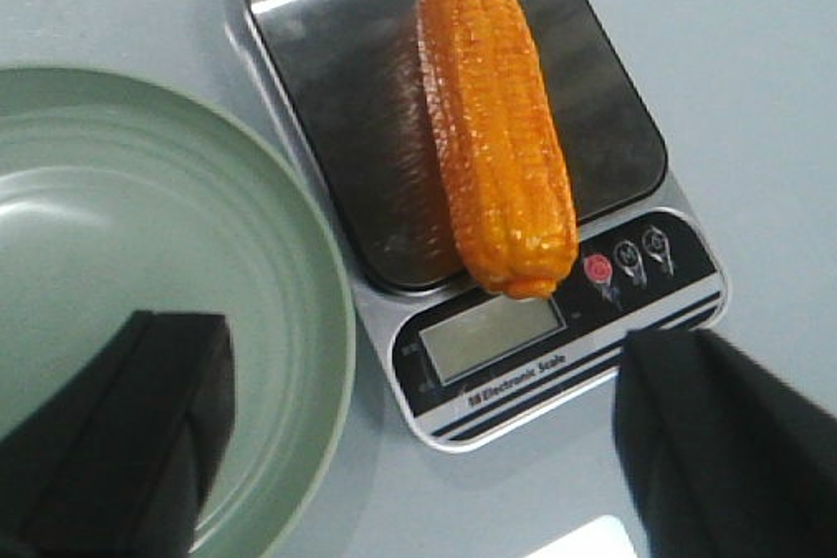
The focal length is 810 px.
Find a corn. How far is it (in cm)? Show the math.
Position in the image: (505, 174)
Endpoints: (434, 131), (549, 105)
Size in pixels = sqrt((549 - 434)**2 + (131 - 105)**2) = 118 px
Physical size ~ 4.1 cm
Depth = focal length * physical size / size in pixels = 810 * 4.1 / 118 = 28.1 cm
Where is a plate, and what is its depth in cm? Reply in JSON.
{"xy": [78, 197], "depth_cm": 29.5}
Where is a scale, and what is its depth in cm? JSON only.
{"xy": [475, 363], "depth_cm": 29.5}
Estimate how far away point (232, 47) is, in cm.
33.8
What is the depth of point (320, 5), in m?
0.311
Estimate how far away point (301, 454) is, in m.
0.273
